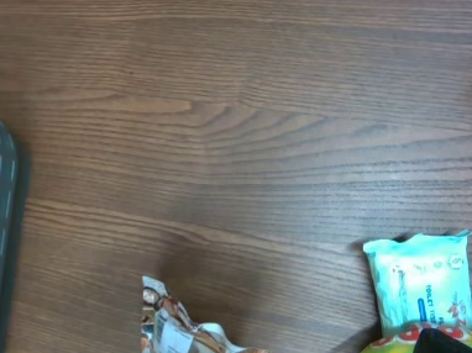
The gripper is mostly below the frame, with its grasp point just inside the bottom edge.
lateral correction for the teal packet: right
